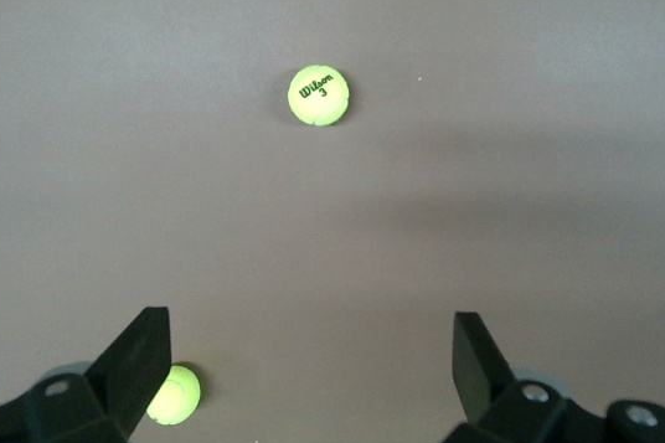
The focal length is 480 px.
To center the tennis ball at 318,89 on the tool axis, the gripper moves 1.7 cm to the left and 10.3 cm up.
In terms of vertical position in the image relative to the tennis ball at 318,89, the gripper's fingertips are further down.
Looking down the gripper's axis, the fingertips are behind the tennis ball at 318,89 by 37.1 cm.
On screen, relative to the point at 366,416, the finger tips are higher.
